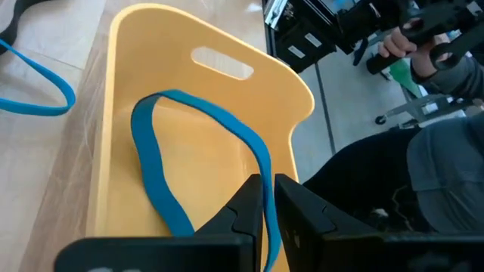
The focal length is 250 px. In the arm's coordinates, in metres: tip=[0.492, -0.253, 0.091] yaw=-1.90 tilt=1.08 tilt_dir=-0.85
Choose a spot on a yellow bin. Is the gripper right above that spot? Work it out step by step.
Yellow bin: pixel (156, 34)
Spot straight below the gripper: (177, 212)
Offset right in the image ≈ -0.056 m
Offset up in the image ≈ 0.074 m
Image right, in the arm's axes = (cos(yaw), sin(yaw)) = (cos(-1.90), sin(-1.90)) = (-0.323, -0.946)
Image up, in the arm's axes = (-sin(yaw), cos(yaw)) = (0.946, -0.323)
Move = offset right × image right + offset up × image up = -0.056 × (-0.323, -0.946) + 0.074 × (0.946, -0.323) = (0.088, 0.029) m
New position = tip + move = (0.492, -0.253) + (0.088, 0.029) = (0.580, -0.224) m
Distance to move = √(0.088² + 0.029²) = 0.093 m
Lined up (within 0.02 m)? 0.093 ≥ 0.02, so no
